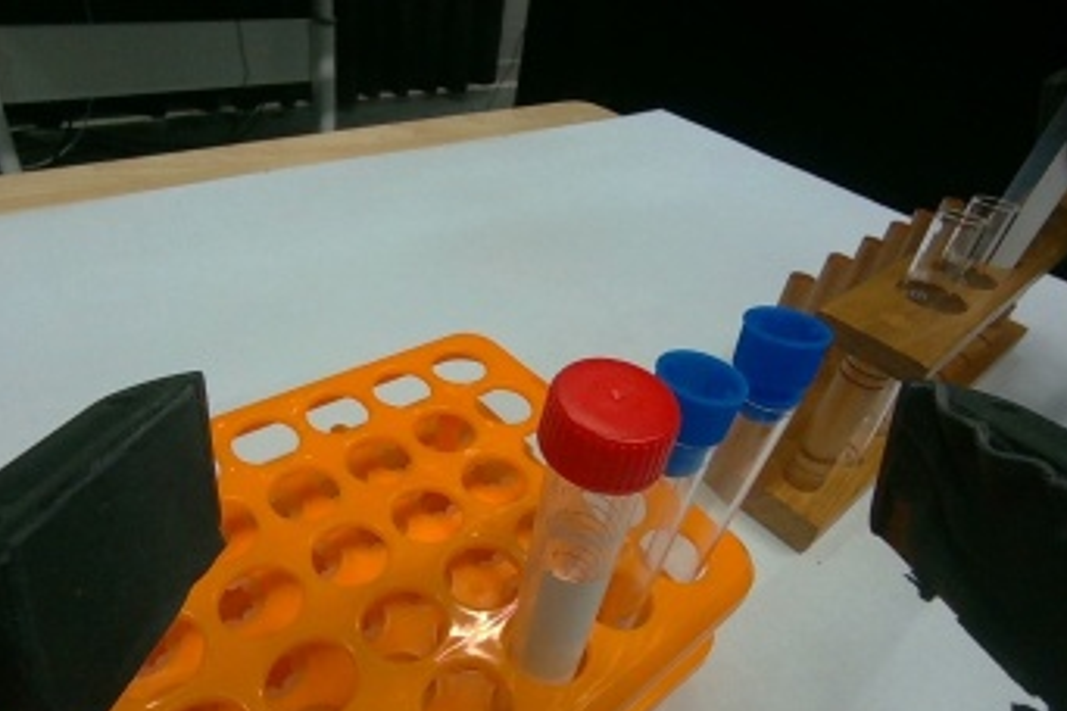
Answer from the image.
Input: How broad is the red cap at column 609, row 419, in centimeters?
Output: 1.9 cm
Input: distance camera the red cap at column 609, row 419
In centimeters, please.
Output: 10.0 cm
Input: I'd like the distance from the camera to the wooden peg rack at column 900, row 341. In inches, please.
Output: 7.8 in
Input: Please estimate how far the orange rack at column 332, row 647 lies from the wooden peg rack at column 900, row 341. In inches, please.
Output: 7.0 in
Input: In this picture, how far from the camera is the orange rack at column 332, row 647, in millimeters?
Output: 144 mm
